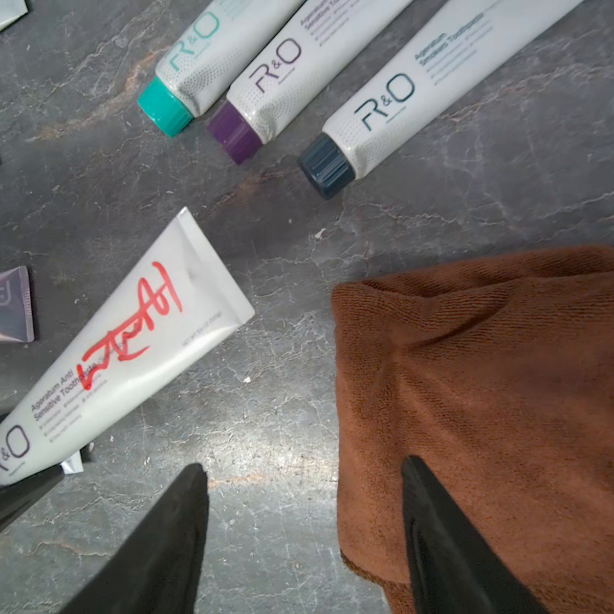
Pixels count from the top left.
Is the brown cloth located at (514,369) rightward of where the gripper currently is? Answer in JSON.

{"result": true}

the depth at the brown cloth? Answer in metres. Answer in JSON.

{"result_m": 0.155}

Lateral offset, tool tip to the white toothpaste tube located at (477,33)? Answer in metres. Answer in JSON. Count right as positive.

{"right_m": 0.083}

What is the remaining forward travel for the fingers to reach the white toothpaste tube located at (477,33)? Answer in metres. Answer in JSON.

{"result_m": 0.138}

